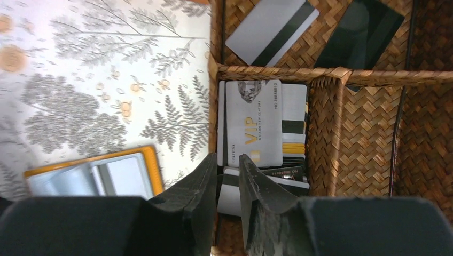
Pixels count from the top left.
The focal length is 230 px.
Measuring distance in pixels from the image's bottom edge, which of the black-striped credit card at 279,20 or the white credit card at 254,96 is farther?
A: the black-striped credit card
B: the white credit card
A
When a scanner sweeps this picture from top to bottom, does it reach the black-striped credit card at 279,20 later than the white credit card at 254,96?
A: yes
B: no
B
